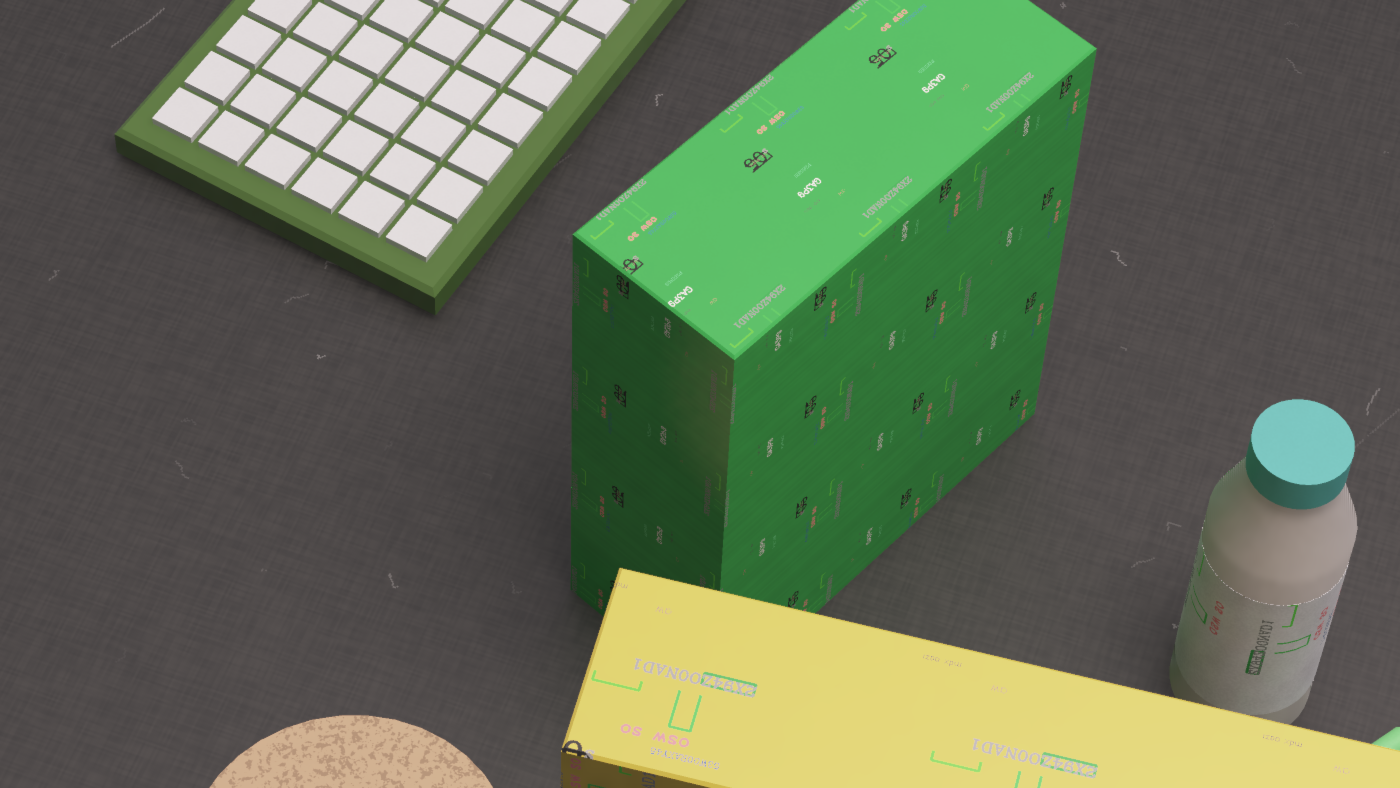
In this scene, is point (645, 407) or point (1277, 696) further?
point (1277, 696)

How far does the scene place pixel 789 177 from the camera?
115.6 centimetres

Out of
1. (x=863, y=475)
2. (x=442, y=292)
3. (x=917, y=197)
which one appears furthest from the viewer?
(x=442, y=292)

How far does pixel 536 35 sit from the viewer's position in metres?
1.41

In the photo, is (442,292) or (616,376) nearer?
(616,376)

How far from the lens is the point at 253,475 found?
1.32 meters

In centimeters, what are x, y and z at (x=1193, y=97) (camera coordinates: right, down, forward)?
(17.3, -10.4, 142.2)

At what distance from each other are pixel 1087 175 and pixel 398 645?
0.984 ft

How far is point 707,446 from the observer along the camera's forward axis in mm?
1164

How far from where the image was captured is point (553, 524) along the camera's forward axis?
1313mm

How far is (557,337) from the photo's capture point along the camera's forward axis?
1355 millimetres

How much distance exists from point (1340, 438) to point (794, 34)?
32.8 cm

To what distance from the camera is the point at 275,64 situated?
4.582ft

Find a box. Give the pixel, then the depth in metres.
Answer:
(824, 302), 1.145 metres

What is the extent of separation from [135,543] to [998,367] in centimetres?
28.2

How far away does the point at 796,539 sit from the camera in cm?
124.2

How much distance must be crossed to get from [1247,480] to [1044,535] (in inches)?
5.36

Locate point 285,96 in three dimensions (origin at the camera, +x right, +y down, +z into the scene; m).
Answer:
(-0.142, -0.102, 1.389)
